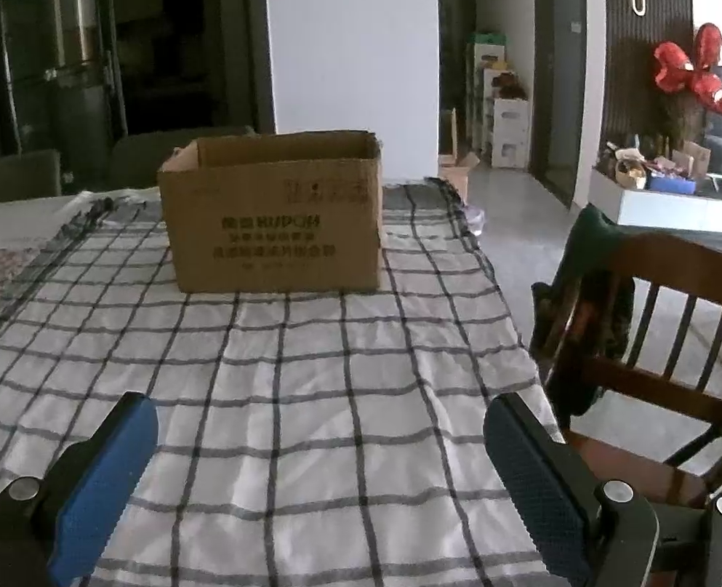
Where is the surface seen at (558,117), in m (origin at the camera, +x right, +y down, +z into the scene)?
(1.514, -1.288, 2.958)

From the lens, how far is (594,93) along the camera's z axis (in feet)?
7.223

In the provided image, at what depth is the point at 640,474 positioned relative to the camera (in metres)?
0.517

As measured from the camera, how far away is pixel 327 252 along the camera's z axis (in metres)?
0.468

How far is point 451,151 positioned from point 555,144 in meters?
1.593

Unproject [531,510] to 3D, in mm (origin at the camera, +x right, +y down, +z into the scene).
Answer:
(39, 48, 87)

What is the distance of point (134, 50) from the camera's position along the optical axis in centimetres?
148.9

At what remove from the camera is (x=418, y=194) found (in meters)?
0.764

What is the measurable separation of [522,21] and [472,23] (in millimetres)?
941

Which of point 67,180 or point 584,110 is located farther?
point 584,110

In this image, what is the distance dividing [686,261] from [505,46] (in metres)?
4.020

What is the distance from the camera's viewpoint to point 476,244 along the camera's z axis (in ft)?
1.932

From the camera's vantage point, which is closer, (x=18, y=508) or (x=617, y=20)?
(x=18, y=508)

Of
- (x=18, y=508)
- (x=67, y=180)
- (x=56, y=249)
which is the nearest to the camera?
(x=18, y=508)

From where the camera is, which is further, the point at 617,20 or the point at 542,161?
the point at 542,161

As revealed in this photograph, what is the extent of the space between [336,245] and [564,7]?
3.232m

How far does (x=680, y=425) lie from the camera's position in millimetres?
1196

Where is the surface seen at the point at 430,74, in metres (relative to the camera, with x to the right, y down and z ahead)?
(0.259, -0.763, 1.435)

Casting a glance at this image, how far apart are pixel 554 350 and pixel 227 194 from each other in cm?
38.6

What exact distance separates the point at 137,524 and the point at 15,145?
87.40 inches

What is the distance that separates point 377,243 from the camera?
1.522ft

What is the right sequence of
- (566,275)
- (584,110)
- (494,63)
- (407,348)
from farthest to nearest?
1. (494,63)
2. (584,110)
3. (566,275)
4. (407,348)

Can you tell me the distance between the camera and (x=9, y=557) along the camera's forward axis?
48 mm
